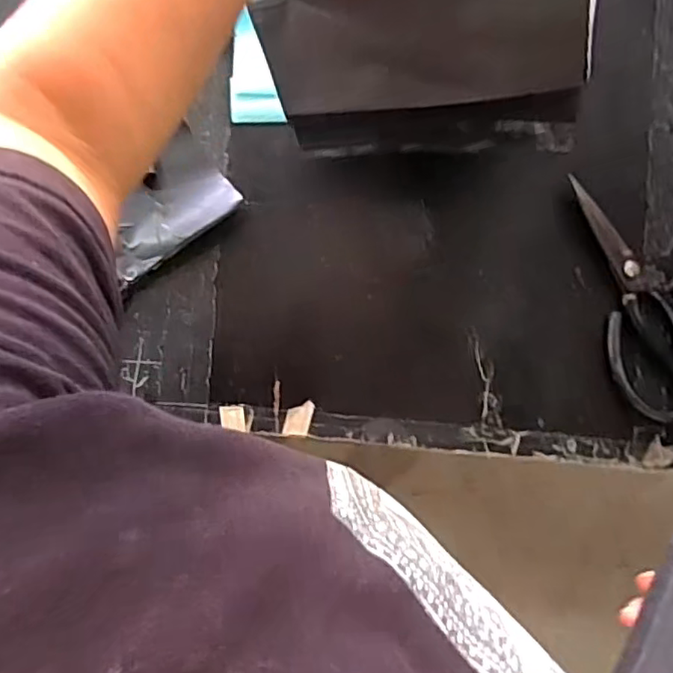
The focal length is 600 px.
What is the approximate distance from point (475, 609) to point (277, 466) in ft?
0.338

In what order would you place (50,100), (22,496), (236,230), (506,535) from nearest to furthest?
(22,496), (50,100), (236,230), (506,535)

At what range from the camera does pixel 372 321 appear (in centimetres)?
52.8

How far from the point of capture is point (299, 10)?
1.293 ft

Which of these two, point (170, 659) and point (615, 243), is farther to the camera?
point (615, 243)

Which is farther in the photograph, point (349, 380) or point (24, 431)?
point (349, 380)

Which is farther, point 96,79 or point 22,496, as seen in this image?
point 96,79

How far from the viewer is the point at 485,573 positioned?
1291 millimetres

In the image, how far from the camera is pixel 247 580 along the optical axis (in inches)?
6.59

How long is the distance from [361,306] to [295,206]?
10.2 cm

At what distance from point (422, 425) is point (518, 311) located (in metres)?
0.126

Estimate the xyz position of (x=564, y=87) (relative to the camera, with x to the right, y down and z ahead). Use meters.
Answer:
(0.135, -0.155, 0.407)

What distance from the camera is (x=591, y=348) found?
0.544 m

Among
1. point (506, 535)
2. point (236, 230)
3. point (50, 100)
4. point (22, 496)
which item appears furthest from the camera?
point (506, 535)

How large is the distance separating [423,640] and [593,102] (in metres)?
0.488

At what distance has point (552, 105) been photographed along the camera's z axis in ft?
1.396

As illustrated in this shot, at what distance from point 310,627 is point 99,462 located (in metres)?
0.085

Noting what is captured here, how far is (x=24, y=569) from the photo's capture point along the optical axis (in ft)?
0.368

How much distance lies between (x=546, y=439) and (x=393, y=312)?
16.2 cm

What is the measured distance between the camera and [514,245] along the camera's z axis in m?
0.542

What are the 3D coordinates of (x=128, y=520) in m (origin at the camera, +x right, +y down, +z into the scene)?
(-0.053, 0.046, 0.143)

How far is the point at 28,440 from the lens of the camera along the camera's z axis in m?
0.127

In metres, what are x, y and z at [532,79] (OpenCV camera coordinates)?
(0.116, -0.161, 0.409)
